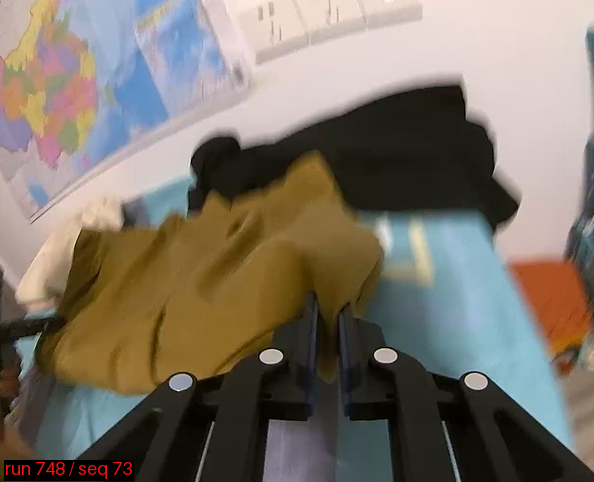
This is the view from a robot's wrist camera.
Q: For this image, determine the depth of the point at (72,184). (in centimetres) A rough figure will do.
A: 59cm
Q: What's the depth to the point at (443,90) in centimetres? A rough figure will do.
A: 34cm
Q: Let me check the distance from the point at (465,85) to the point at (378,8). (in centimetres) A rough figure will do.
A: 17cm
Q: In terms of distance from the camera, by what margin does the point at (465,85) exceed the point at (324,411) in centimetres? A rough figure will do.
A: 18cm
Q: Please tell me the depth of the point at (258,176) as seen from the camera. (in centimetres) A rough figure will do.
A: 37cm
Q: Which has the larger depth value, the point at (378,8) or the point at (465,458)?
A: The point at (378,8)
